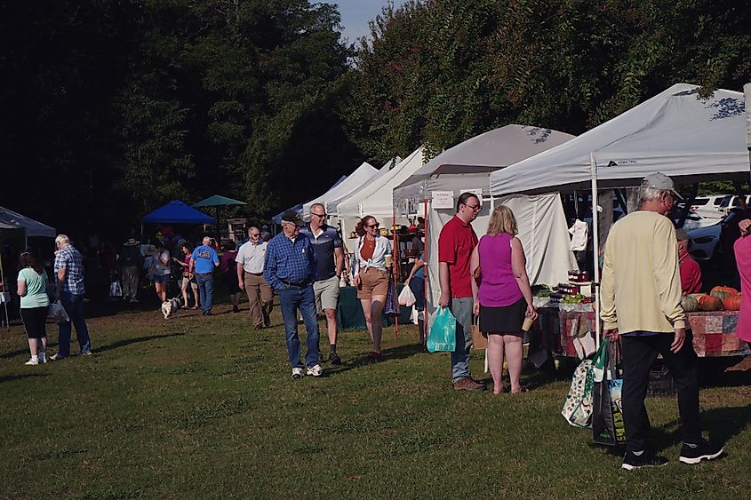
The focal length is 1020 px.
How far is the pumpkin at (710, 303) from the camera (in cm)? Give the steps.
Opposite edges: (698, 303), (722, 303)
Real size ≈ 22.9 cm
Size in the image = 722 - 698 = 24 px
Depth = focal length × real size / size in the image = 1020 × 22.9 / 24 = 973.2 cm
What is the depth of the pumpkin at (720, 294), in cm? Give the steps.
Opposite edges: (709, 293), (736, 293)
Real size ≈ 26.8 cm
Size in the image = 736 - 709 = 27 px
Depth = focal length × real size / size in the image = 1020 × 26.8 / 27 = 1012.4 cm
